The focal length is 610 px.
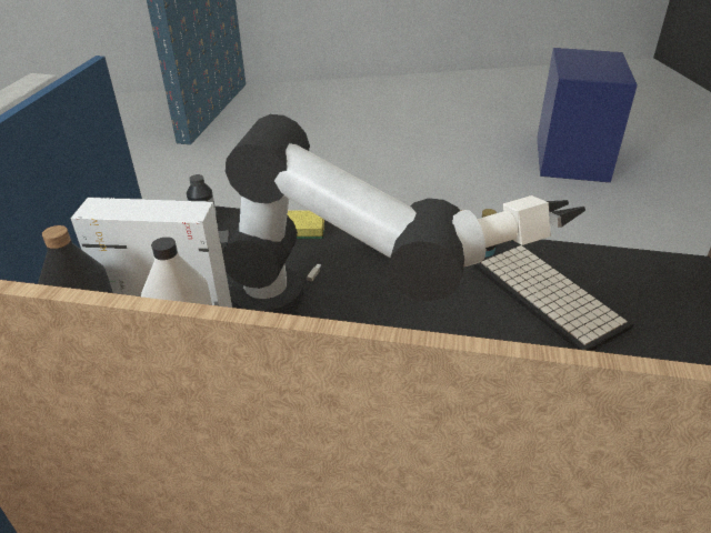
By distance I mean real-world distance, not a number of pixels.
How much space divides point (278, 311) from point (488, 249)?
0.462 meters

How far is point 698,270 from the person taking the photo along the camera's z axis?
1246mm

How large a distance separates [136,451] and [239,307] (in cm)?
39.7

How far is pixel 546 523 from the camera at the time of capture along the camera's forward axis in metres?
0.707

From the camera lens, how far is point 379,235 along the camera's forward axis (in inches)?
34.60

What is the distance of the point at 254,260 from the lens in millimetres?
1066

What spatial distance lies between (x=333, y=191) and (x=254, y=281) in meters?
0.274

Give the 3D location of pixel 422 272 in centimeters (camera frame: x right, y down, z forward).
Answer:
(9.3, 0.8, 84.2)

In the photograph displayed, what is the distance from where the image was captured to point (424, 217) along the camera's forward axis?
2.816 ft

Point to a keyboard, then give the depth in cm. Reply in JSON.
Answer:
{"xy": [554, 298], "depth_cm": 115.8}

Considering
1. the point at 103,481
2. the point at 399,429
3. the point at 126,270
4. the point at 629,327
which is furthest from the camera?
the point at 629,327

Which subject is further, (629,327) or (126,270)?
(629,327)

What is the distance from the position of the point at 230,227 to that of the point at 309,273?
26.5 cm

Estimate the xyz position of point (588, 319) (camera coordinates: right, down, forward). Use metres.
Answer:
(0.430, 0.098, 1.113)

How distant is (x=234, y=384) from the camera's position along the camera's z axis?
2.166 feet

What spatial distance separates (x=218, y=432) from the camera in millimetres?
719

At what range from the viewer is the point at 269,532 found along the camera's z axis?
0.838 meters

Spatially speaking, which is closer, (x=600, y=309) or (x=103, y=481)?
(x=103, y=481)
